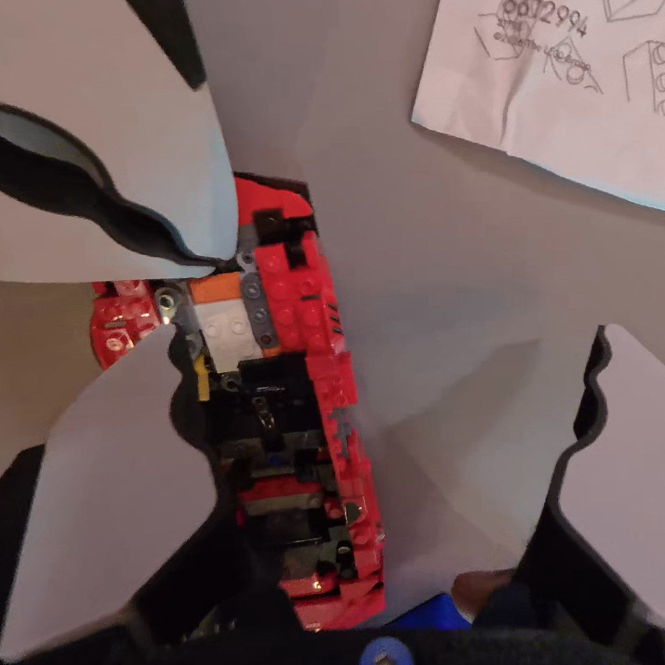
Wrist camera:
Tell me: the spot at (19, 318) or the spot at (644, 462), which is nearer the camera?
The spot at (644, 462).
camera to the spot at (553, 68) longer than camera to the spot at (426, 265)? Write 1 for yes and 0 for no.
0
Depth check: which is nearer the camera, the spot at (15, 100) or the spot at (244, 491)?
The spot at (15, 100).
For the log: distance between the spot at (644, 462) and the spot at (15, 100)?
0.114 m.
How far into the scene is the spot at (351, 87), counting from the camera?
0.128 m.
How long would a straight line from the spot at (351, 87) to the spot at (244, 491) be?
0.139 m.
